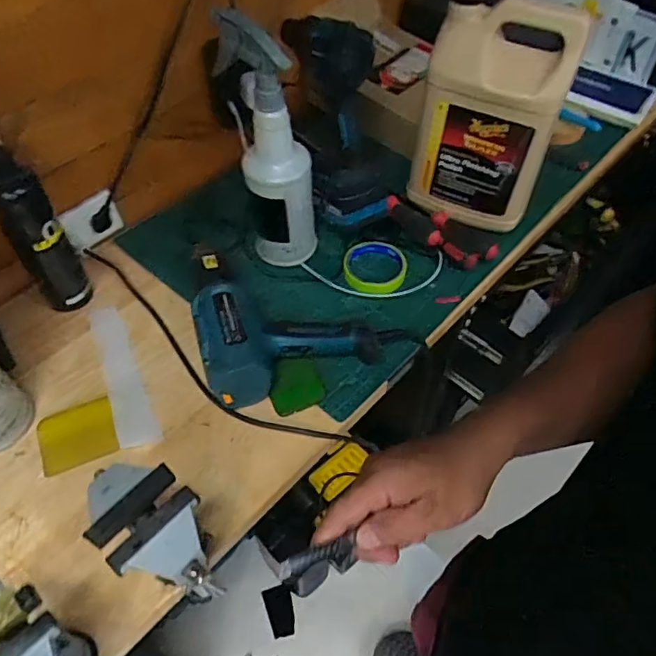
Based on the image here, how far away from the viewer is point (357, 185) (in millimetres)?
738

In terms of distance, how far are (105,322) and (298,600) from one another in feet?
2.739

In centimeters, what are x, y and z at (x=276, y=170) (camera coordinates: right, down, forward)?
(-6.1, -18.3, 65.1)

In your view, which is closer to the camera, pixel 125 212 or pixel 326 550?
pixel 326 550

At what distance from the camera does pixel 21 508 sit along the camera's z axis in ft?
1.862

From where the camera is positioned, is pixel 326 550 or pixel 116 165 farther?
pixel 116 165

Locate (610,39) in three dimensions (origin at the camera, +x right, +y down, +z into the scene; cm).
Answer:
(50.5, -51.3, 100.2)

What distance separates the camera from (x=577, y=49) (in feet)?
2.048

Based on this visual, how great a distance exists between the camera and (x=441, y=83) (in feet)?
2.319

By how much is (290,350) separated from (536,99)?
41.7cm

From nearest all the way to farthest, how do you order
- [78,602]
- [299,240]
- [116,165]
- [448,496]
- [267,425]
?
[448,496] → [78,602] → [267,425] → [299,240] → [116,165]

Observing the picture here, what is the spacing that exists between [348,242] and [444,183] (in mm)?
158

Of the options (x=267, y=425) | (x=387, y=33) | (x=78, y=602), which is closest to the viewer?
(x=78, y=602)

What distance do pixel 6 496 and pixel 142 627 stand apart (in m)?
0.209

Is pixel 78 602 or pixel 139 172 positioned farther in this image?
pixel 139 172

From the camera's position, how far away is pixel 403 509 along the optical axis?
0.354 metres

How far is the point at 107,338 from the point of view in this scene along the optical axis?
0.691 metres

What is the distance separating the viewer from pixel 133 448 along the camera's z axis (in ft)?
1.987

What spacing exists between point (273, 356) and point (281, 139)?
0.250 metres

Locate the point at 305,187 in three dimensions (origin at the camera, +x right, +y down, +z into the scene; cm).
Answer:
(-2.8, -17.1, 68.1)

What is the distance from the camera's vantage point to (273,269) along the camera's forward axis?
2.497 feet

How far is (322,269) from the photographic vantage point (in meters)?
0.810

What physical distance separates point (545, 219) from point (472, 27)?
302 mm
